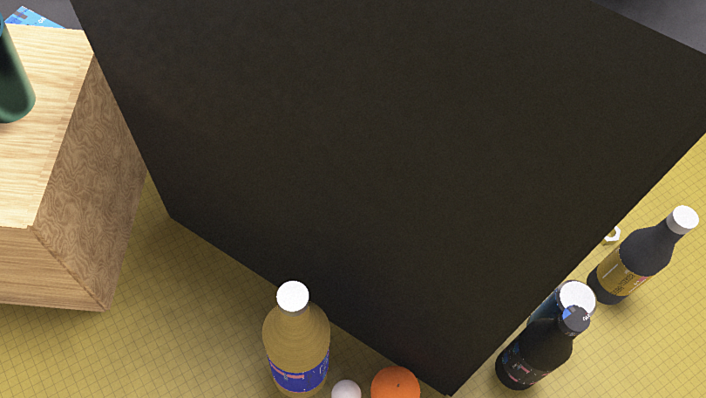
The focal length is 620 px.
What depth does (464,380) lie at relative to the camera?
2.506ft

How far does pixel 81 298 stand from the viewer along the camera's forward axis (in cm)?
83.0

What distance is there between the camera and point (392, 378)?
79.6cm

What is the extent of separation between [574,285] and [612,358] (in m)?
0.17

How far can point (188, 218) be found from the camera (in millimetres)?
900

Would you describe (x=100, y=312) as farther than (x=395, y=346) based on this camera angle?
Yes

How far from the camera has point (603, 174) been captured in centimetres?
34.8

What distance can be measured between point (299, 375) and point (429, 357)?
0.16 m

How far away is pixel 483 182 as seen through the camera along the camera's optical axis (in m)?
0.42

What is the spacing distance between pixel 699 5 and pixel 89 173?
69.4 centimetres

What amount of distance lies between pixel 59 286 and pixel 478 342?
0.53m

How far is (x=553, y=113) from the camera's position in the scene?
0.33 meters

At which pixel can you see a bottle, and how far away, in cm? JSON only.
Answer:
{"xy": [297, 342], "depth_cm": 64.9}

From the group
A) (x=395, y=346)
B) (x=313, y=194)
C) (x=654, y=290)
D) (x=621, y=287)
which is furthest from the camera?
(x=654, y=290)

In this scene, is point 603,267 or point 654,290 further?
point 654,290

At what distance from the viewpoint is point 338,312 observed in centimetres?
83.4

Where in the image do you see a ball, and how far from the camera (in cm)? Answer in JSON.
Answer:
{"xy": [346, 394], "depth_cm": 80.2}

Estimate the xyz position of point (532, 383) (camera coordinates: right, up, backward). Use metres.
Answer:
(0.239, -0.244, -0.818)

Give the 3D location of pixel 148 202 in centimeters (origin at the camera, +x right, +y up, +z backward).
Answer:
(-31.8, -0.6, -96.5)
